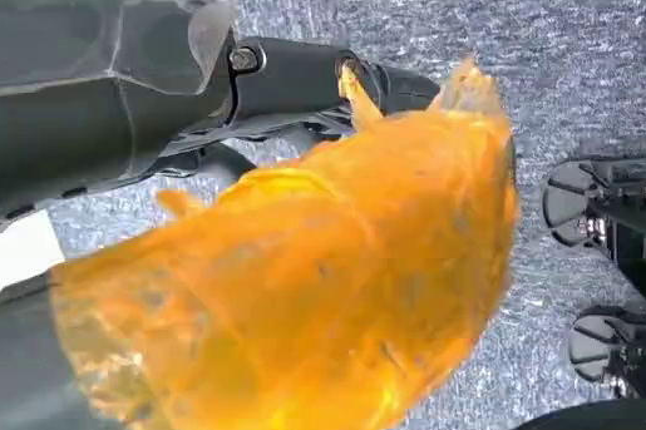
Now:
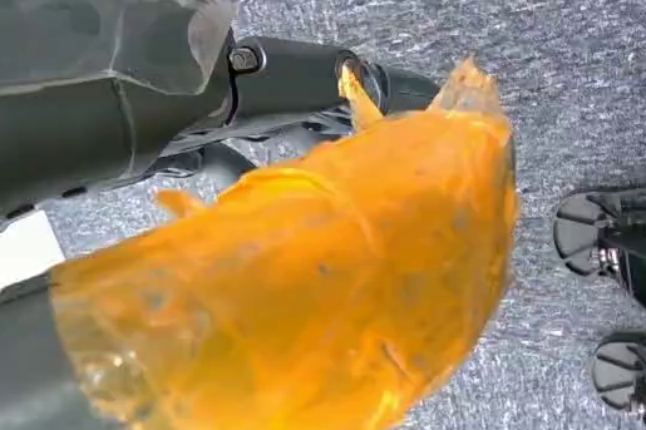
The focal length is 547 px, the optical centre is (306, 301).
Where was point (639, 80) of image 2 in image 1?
[643, 46]
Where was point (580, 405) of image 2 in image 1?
[553, 376]
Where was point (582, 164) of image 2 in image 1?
[578, 132]
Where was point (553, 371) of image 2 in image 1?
[530, 341]
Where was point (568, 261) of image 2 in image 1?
[555, 230]
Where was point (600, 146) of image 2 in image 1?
[598, 113]
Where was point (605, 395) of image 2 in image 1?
[578, 367]
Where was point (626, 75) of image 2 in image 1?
[631, 40]
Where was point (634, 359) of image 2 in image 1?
[610, 332]
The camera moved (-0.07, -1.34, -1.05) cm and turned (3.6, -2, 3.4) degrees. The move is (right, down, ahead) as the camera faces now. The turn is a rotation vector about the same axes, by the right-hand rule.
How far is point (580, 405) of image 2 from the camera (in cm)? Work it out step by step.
Match in image 1: (553, 376)
Lens distortion: small
With the camera's turn undone = (553, 376) rotated by (-3.6, 2, -3.4) degrees = (584, 397)
Disparity in y = 397 - 405 = -8 px, too small to triangulate
Depth by eye ≈ 70.8 cm
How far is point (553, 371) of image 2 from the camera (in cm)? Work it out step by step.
Match in image 1: (530, 341)
Lens distortion: small
With the camera's turn undone = (530, 341) rotated by (-3.6, 2, -3.4) degrees = (557, 362)
Disparity in y = 362 - 371 = -9 px, too small to triangulate
Depth by eye ≈ 70.6 cm
